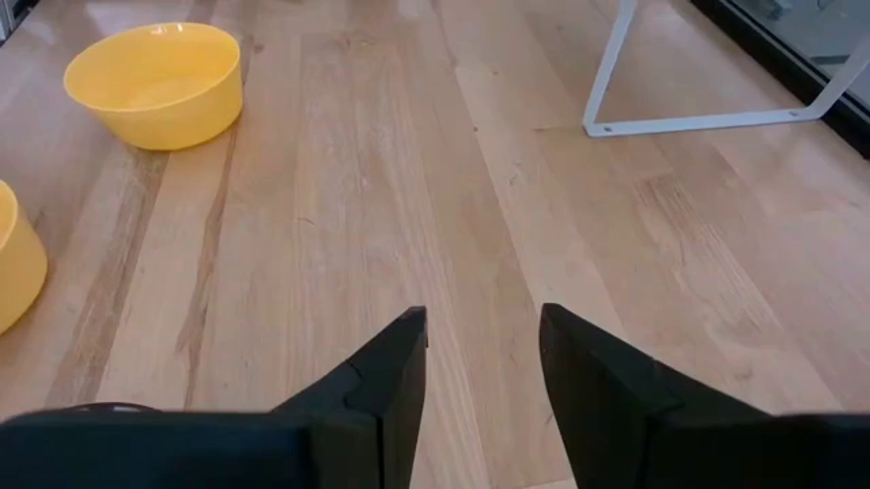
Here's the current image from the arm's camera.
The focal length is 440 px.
* **the yellow bowl at (x=155, y=79) left/right of gripper:** left
* **Fingers up or down in cam image for the yellow bowl at (x=155, y=79):** up
* **fingertips to the yellow bowl at (x=155, y=79) along approach axis:** 11.8 inches
